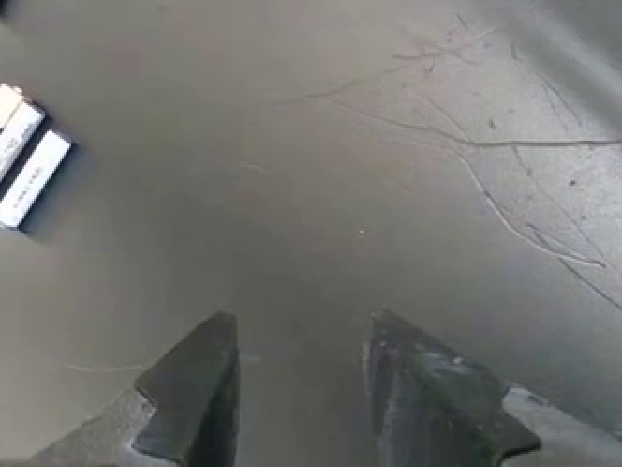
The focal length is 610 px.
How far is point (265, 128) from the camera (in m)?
0.203
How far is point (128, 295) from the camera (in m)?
0.213
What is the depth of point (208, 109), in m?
0.216
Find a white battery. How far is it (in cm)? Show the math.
Position in the image: (51, 152)
Edge pixels: (2, 225), (61, 136)
Span in pixels = sqrt((61 - 2)^2 + (225 - 136)^2) = 107 px
Physical span: about 4.3 cm
Distance from the camera = focal length * physical span / span in pixels = 610 * 4.3 / 107 = 24.5 cm
